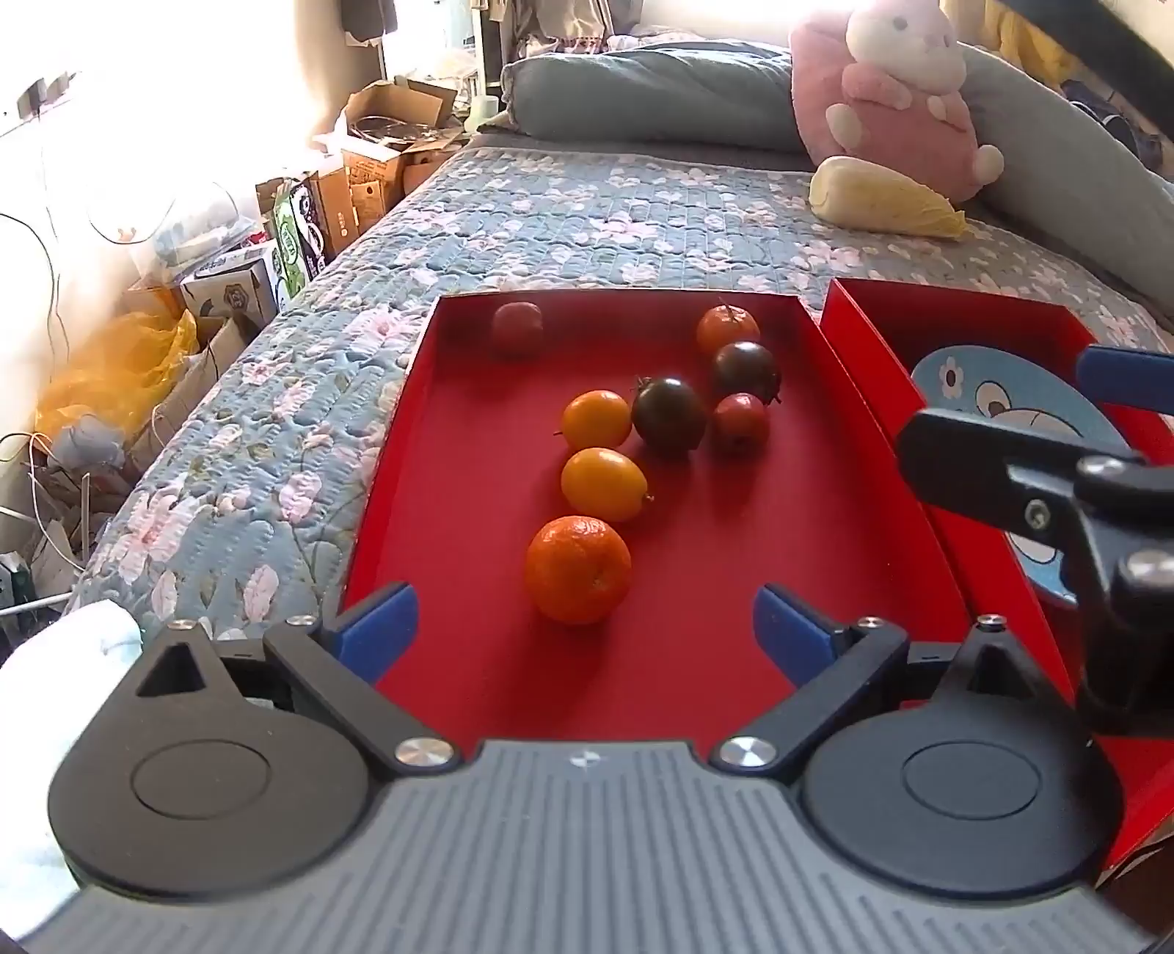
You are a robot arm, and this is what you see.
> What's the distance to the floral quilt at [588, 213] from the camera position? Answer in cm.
52.1 cm.
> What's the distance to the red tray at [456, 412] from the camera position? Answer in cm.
30.1 cm.
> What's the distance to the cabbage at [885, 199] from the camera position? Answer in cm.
49.4 cm.
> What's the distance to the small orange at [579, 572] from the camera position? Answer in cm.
19.9 cm.
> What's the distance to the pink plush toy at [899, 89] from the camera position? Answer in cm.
52.6 cm.
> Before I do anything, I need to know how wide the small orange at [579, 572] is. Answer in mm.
41 mm.
